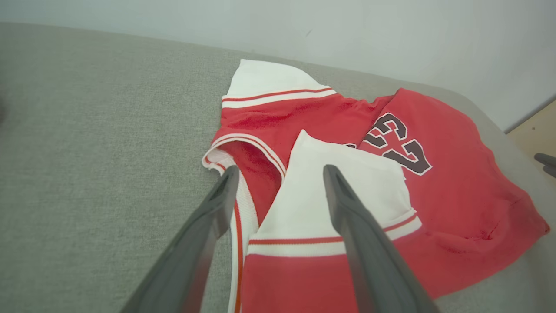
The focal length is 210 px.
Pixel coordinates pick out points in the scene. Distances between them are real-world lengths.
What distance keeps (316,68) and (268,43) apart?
19.2 cm

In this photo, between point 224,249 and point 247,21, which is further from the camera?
point 247,21

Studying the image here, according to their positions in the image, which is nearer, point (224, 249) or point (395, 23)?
point (224, 249)

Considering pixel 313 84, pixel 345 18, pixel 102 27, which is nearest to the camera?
pixel 313 84

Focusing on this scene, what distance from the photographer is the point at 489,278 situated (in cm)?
21.9

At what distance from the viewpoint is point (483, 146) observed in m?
0.320

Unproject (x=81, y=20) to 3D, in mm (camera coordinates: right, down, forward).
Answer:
(-383, -284, 381)

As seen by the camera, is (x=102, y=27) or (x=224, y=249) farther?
(x=102, y=27)

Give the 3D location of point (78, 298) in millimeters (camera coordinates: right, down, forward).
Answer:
(-124, 83, 122)

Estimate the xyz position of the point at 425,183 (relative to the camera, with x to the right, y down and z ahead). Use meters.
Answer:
(0.179, 0.021, 0.252)

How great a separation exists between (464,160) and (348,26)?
0.399 metres

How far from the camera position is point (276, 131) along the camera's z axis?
22.3 centimetres

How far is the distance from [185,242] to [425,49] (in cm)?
76.3

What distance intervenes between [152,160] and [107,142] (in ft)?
0.139

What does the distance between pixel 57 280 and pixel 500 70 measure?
1121 mm

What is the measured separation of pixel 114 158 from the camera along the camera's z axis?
0.565ft

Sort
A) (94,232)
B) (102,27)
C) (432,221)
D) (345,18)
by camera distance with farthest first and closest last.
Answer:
(345,18) > (102,27) > (432,221) > (94,232)

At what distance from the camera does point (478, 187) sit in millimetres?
274

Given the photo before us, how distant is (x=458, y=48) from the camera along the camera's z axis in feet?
1.915

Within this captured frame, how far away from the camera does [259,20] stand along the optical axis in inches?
17.84

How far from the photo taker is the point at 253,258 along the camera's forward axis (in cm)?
15.6

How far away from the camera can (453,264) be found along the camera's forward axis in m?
0.209

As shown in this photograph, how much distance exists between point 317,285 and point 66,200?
196 millimetres
